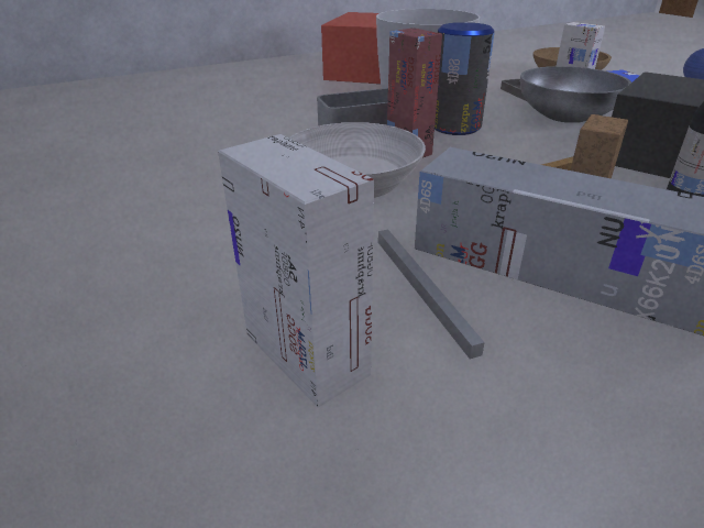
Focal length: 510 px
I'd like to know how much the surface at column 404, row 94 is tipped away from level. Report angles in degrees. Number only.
90
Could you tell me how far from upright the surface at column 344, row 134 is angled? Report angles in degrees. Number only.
31
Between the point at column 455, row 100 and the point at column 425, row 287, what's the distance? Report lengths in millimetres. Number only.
345
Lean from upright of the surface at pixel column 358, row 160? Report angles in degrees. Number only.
88
